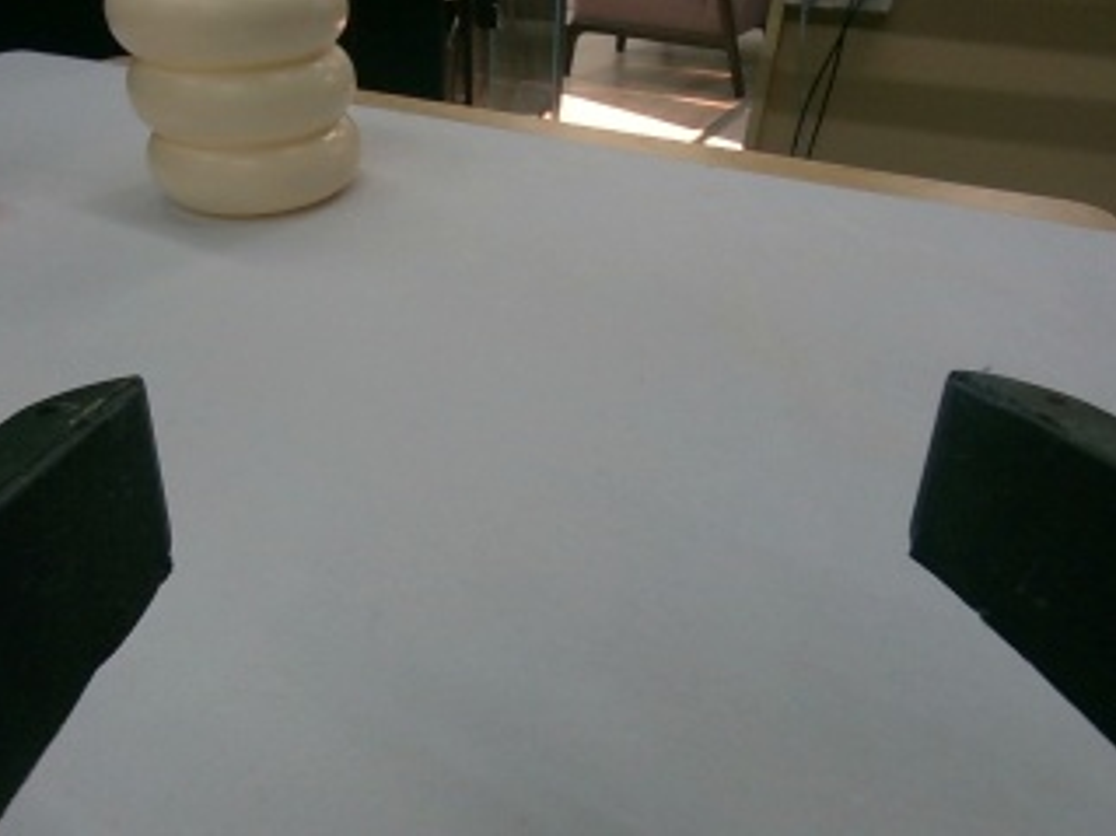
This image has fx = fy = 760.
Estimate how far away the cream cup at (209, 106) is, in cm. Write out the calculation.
Actual span: about 9.4 cm
Opposite edges: (134, 106), (348, 106)
Span in the image = 348 - 134 = 214 px
Distance from the camera = focal length * actual span / span in the image = 760 * 9.4 / 214 = 33.4 cm
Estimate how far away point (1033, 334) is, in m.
0.267
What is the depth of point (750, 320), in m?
0.277
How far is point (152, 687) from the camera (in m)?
0.158
